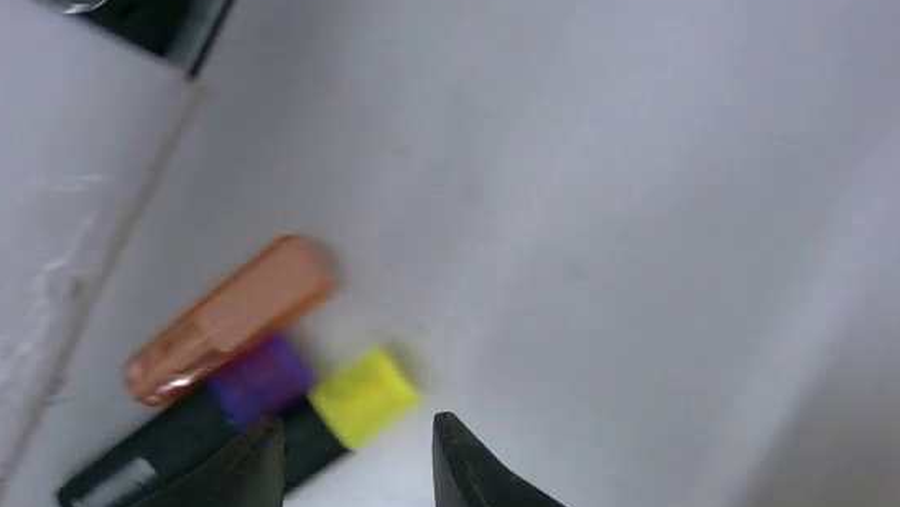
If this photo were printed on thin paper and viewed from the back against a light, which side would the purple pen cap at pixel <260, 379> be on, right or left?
Right.
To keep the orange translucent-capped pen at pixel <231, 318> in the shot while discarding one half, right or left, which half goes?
Right.
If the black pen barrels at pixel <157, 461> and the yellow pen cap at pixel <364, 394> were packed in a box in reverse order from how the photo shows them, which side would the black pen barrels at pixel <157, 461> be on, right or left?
Right.
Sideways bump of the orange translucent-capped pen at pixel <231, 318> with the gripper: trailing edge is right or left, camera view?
Right.
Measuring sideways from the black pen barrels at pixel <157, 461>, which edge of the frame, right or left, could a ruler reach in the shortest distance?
Left.
